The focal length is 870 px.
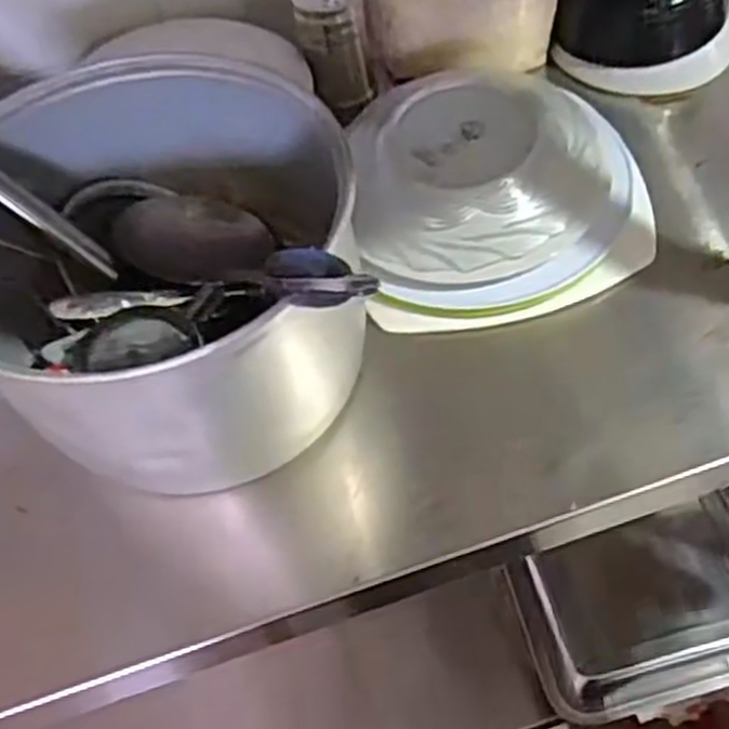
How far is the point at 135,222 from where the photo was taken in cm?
57.0

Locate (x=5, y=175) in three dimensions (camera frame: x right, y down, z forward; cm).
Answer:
(-19.7, -10.2, 53.4)

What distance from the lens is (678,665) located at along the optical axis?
0.763 meters

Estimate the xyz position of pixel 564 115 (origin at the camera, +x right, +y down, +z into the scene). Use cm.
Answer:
(13.8, -16.6, 59.8)

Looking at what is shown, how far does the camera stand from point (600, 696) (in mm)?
750

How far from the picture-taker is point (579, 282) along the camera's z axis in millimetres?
576

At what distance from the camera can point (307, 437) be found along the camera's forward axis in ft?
1.770

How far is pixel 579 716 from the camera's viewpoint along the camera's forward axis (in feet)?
2.517

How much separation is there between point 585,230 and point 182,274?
0.259 meters

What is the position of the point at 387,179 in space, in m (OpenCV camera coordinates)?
(0.019, -0.121, 0.600)

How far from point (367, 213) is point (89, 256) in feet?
0.568

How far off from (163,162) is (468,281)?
0.649 feet

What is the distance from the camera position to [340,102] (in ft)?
2.359

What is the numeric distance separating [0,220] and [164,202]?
9.2 centimetres

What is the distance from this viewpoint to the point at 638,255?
592mm

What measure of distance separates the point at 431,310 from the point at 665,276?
174mm

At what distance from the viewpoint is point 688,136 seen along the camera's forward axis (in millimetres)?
702
